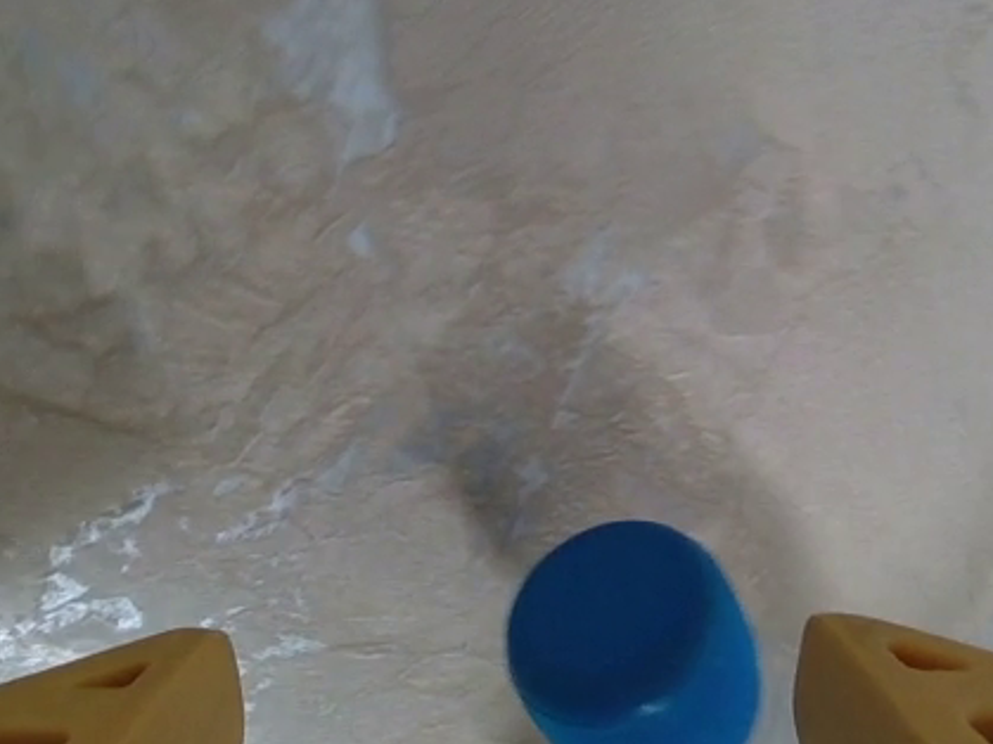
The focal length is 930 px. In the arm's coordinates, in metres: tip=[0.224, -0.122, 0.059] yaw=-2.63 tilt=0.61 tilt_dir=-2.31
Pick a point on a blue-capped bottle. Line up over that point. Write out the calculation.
Blue-capped bottle: at (631, 640)
Spot straight below the gripper: (347, 508)
Gap right in the image ≈ 0.019 m
Gap up in the image ≈ -0.006 m
Image right, in the arm's axes = (cos(yaw), sin(yaw)) = (cos(-2.63), sin(-2.63)) = (-0.872, -0.490)
Image up, in the arm's axes = (-sin(yaw), cos(yaw)) = (0.490, -0.872)
Move = gap right · image right + gap up · image up = 0.019 · (-0.872, -0.490) + (-0.006) · (0.490, -0.872) = (-0.020, -0.004) m
Goal = tip + move = (0.224, -0.122) + (-0.020, -0.004) = (0.204, -0.126) m
Length of the move = √((-0.020)² + (-0.004)²) = 0.02040 m
Lined up before moving (within 0.02 m)? 0.02040 ≥ 0.02, so no
